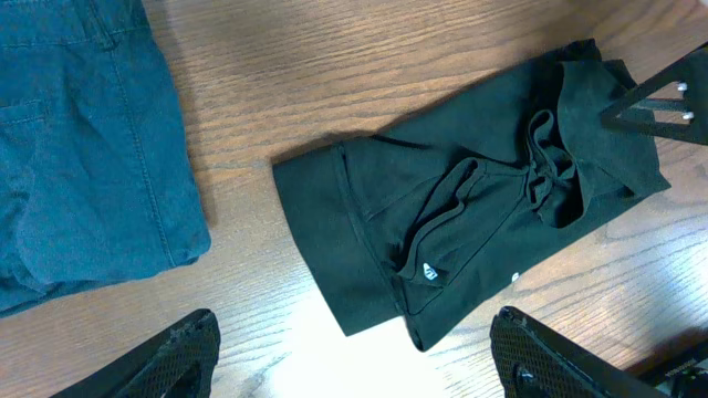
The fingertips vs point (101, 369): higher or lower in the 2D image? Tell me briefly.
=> The fingertips are higher in the 2D image.
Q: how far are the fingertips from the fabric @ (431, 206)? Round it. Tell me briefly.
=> Looks like 29 centimetres.
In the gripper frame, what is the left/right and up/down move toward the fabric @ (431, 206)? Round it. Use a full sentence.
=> The gripper should go 8 centimetres to the right and 10 centimetres down.
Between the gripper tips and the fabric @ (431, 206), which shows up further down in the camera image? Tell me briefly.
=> In the camera image, the gripper tips appear further down.
